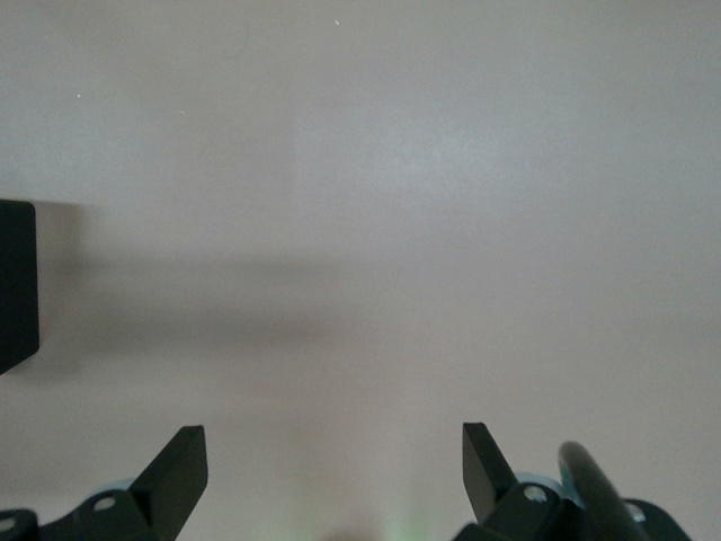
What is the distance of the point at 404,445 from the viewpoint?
0.672 m

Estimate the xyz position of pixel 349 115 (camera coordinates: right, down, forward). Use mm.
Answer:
(-19, -214, 595)

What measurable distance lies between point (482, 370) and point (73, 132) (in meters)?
0.673

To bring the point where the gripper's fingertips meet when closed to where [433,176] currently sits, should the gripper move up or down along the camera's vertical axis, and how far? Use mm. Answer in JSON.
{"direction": "up", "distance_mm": 194}

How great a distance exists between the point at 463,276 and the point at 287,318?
26.3 cm

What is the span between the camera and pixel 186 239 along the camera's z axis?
619 mm

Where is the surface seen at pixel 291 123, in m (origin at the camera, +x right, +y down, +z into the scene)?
(-0.099, -0.204, 0.596)

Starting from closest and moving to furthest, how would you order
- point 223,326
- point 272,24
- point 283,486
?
point 272,24 < point 223,326 < point 283,486

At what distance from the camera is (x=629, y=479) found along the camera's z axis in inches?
26.96

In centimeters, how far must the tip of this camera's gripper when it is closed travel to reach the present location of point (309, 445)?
55.3

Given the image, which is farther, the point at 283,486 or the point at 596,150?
the point at 283,486

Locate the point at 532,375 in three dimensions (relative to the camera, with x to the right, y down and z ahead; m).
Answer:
(0.255, 0.156, 0.656)

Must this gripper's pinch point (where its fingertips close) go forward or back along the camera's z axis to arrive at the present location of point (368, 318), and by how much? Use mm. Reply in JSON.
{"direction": "forward", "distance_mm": 476}

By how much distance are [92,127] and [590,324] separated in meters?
0.763

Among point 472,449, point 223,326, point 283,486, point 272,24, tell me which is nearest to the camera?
point 472,449

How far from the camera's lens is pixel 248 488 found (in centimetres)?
68.2

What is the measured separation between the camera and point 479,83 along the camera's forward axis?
590 mm

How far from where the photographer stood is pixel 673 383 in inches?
25.98

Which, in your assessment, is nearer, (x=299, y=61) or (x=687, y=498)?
(x=299, y=61)

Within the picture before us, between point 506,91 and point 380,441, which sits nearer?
point 506,91

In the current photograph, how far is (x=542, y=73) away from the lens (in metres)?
0.588

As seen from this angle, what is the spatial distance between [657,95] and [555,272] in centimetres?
27.6

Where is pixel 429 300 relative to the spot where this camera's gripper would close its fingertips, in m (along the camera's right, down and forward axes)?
(0.107, -0.019, 0.473)

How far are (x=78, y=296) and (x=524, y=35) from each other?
2.384ft

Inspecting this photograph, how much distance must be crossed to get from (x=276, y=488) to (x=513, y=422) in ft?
1.258

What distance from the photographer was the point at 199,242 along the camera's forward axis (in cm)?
62.0

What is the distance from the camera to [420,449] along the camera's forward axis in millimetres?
674
